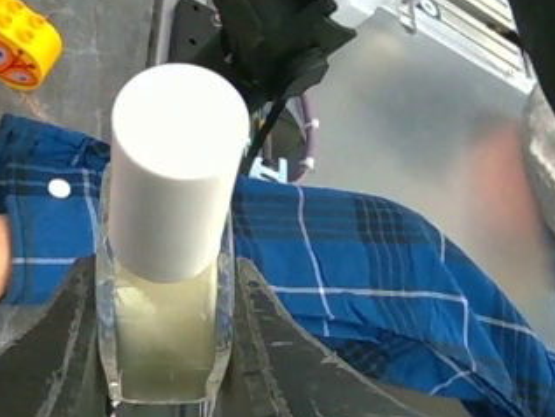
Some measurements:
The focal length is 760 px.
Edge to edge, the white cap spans 14 mm.
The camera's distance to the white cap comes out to 83 mm.
